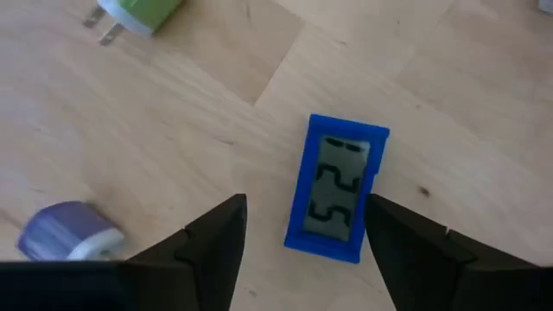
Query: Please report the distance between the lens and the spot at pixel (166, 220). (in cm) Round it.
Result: 16 cm
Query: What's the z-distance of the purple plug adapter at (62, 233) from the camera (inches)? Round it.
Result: 5 in
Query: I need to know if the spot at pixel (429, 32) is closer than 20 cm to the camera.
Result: Yes
